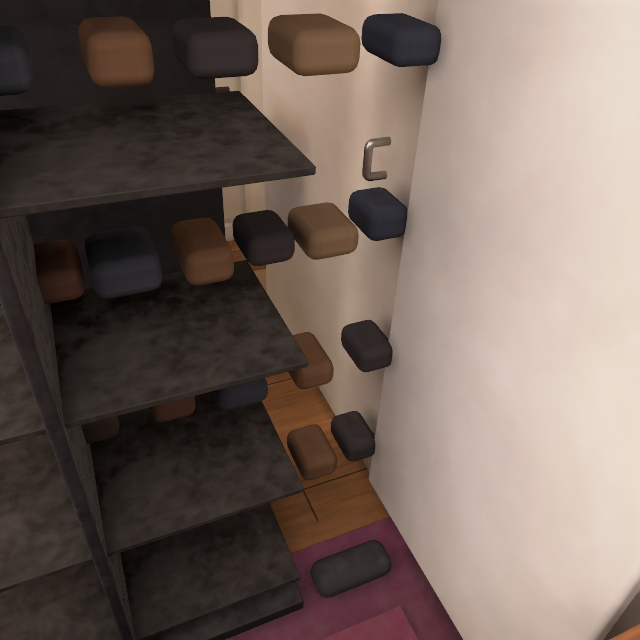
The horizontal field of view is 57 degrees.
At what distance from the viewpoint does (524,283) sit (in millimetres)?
1021

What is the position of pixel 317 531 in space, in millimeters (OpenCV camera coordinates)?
(-8, 668, 1850)

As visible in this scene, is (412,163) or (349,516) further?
(349,516)

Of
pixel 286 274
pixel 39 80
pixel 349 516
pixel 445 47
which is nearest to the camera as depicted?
pixel 445 47

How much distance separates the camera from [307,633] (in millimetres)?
1581

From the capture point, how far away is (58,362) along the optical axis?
1.08 metres

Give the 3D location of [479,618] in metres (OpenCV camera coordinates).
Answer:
(0.389, 0.728, 1.429)

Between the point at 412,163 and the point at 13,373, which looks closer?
the point at 13,373

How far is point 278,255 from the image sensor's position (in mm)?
1243

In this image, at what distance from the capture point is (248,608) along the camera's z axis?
1.59m

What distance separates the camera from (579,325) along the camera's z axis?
0.92m

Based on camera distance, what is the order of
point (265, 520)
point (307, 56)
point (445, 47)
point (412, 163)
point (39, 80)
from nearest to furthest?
point (307, 56)
point (445, 47)
point (39, 80)
point (412, 163)
point (265, 520)

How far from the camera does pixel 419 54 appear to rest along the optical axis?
1.09m

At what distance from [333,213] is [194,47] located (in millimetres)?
478

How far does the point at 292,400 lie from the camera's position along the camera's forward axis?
2302 mm

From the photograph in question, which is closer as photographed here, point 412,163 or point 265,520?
point 412,163

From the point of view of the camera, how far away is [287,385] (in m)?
2.37

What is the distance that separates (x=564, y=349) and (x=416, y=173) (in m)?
0.51

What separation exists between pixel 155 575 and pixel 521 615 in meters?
0.93

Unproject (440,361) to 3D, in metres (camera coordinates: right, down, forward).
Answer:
(0.276, 0.095, 1.341)

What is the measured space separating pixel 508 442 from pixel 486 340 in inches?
8.18

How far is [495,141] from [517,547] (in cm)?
81.2

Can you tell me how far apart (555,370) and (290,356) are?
47.4 cm
